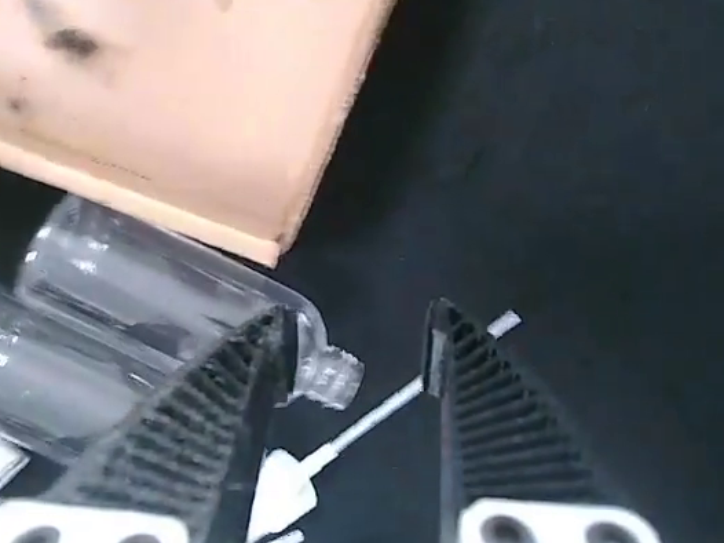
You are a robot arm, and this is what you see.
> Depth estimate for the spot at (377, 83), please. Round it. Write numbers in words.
twenty-two centimetres
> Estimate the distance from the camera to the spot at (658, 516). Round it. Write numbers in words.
twenty-five centimetres
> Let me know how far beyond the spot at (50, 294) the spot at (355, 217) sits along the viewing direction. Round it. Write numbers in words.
four centimetres
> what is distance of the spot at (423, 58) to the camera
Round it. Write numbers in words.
twenty-two centimetres
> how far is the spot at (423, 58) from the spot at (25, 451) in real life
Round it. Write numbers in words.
twenty centimetres
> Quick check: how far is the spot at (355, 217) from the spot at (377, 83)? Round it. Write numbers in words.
five centimetres
